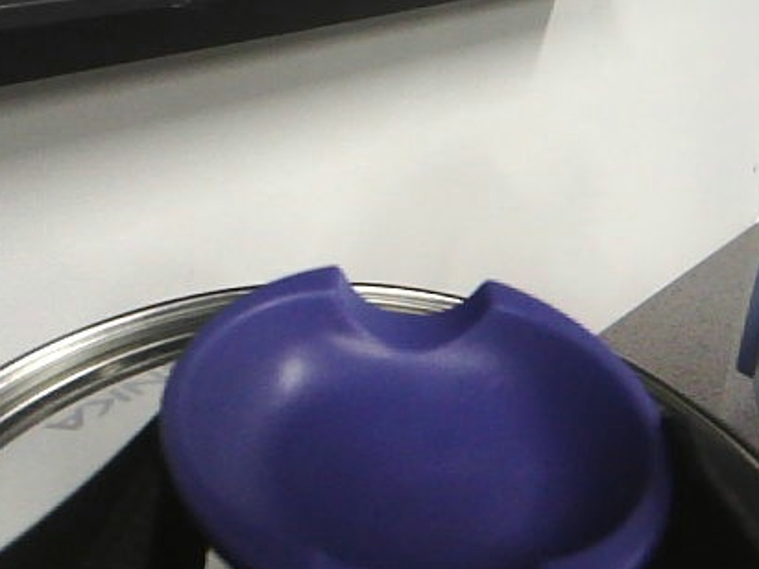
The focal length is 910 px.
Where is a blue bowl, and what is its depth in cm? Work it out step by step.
Position in the image: (444, 481)
Endpoints: (165, 440), (668, 485)
Span in the image = √((668 - 165)² + (485 - 440)²) = 505 px
True span ≈ 5.6 cm
Distance from the camera = focal length × true span / span in the image = 910 × 5.6 / 505 = 10.1 cm
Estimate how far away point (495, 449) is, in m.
0.110
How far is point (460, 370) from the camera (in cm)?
12.0
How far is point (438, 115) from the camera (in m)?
0.478
